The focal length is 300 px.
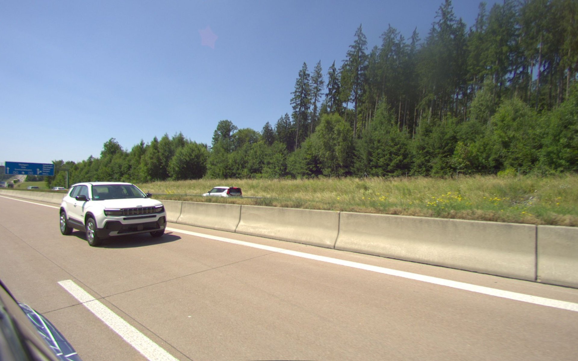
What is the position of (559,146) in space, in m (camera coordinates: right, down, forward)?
(26.46, -3.12, 28.89)

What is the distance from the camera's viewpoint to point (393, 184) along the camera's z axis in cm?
3165

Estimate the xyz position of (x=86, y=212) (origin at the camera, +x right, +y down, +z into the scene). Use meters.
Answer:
(-6.35, 1.04, 9.64)

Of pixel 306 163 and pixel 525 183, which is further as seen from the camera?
pixel 306 163

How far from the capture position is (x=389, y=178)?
3826cm

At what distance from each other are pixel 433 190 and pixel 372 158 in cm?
1379

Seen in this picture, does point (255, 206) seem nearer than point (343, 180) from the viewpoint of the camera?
Yes

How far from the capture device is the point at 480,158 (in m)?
32.9

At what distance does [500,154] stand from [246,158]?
44538 mm

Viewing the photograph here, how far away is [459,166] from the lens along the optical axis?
33.9 meters

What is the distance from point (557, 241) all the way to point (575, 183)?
87.7 ft

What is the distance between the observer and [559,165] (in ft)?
95.1

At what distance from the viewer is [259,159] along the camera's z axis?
6024cm

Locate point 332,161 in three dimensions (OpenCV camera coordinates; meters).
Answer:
(7.27, -2.60, 45.63)

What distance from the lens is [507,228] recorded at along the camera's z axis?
191 inches

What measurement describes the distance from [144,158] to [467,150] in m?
69.8

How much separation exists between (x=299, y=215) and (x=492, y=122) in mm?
41506

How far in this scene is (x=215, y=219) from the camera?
32.7 feet

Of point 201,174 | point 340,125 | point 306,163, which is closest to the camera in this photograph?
point 340,125

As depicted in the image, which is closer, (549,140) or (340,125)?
(549,140)

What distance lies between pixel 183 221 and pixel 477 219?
9221 mm

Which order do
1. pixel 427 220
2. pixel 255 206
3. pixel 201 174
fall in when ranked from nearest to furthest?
pixel 427 220, pixel 255 206, pixel 201 174

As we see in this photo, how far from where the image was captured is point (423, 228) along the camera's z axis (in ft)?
18.6
